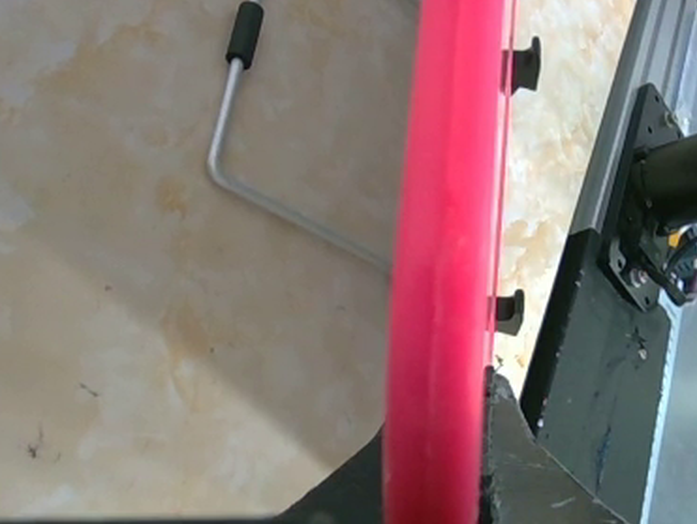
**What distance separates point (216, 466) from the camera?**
259 mm

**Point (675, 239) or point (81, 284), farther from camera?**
Point (675, 239)

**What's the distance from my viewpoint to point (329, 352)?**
303 mm

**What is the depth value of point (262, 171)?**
300 mm

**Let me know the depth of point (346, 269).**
320 mm

